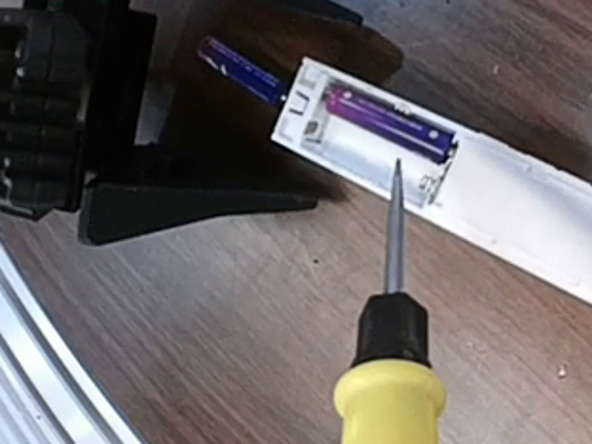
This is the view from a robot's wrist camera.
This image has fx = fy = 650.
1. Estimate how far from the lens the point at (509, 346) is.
7.7 inches
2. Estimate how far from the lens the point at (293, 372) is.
9.3 inches
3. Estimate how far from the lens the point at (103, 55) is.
7.0 inches
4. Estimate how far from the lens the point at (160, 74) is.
10.3 inches
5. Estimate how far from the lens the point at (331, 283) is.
8.9 inches
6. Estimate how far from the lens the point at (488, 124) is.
7.7 inches
